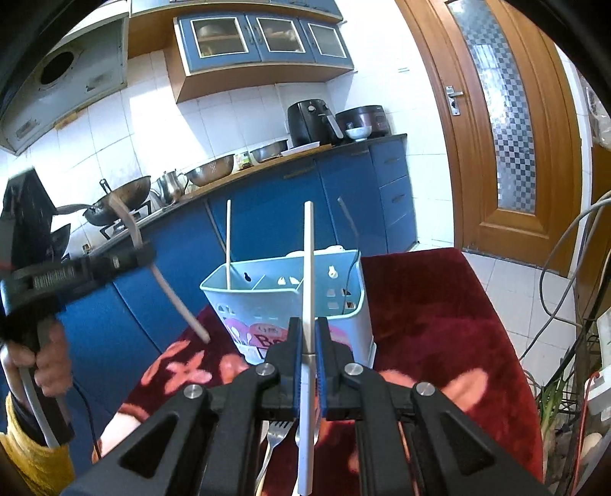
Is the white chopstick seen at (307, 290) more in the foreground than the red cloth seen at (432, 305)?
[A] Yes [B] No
A

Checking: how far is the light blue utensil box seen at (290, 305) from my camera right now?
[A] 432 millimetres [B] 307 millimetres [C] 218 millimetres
C

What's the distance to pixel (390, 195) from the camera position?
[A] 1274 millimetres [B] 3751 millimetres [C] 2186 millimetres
A

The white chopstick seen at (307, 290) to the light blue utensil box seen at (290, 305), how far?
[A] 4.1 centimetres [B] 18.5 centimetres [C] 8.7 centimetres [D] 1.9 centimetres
C

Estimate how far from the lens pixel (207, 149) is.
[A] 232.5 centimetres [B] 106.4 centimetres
B

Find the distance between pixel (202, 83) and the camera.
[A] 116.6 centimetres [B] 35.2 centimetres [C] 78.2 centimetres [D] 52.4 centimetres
C

